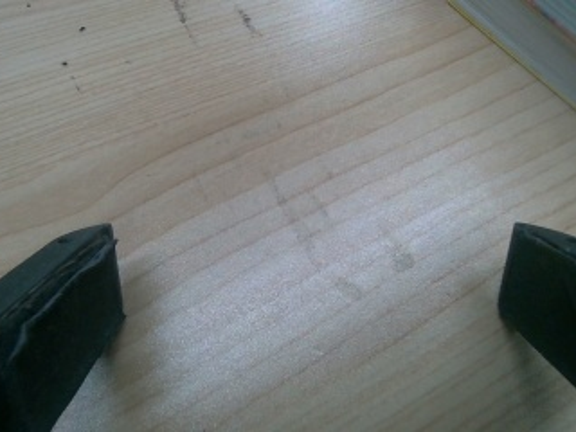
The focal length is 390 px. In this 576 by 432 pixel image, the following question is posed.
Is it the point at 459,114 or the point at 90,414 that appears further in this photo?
the point at 459,114

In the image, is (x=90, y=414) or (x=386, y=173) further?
(x=386, y=173)

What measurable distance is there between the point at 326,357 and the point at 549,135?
0.097m

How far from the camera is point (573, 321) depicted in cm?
7.2

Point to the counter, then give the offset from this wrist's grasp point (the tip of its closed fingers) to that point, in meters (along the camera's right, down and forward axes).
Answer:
(247,135), offset (-0.017, -0.031, 0.006)

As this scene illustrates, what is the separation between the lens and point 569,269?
72 mm

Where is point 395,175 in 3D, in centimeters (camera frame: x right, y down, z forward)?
(3.1, -1.2, 11.5)

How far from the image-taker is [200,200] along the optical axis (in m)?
0.108

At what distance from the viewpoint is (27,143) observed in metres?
0.114

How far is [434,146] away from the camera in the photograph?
0.120 metres

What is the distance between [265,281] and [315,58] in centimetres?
8.0

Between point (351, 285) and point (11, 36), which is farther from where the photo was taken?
point (11, 36)

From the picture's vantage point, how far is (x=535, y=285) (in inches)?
3.13

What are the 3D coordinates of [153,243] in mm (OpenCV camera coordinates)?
(-36, 7, 102)

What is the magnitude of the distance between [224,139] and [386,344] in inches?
2.86

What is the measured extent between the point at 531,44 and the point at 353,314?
0.352ft

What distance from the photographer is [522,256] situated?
0.270 ft

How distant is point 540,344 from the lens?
79 mm
